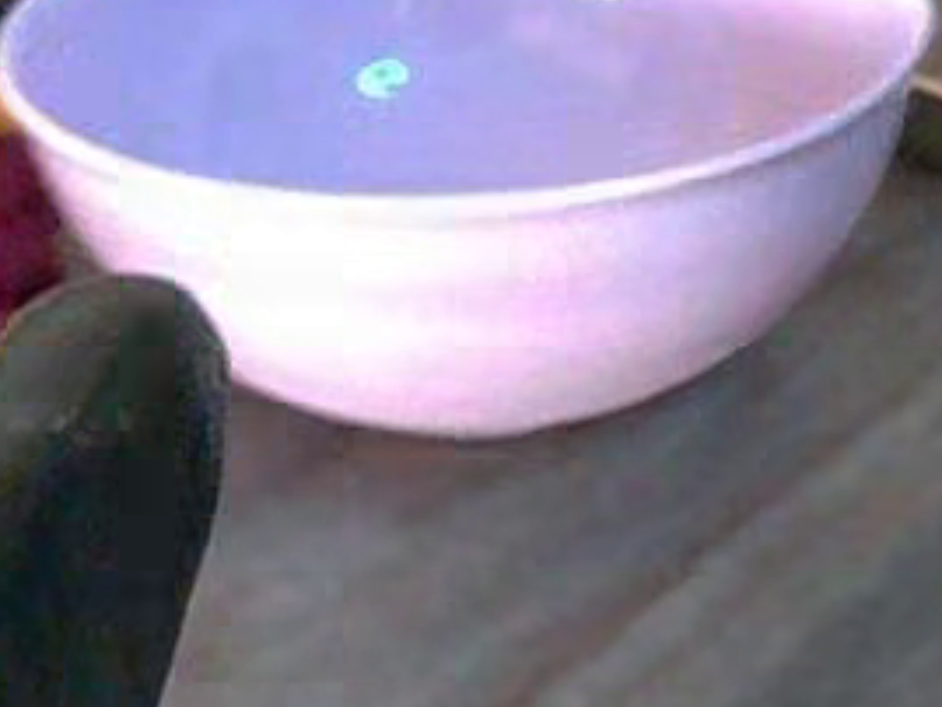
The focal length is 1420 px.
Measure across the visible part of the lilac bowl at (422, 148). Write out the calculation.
Physical span ~ 11.3 cm
Opposite edges: (33, 148), (894, 148)
Apparent span = 894 - 33 = 861 px
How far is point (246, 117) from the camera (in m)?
0.246
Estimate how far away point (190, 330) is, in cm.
9.3
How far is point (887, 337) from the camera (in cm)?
24.5
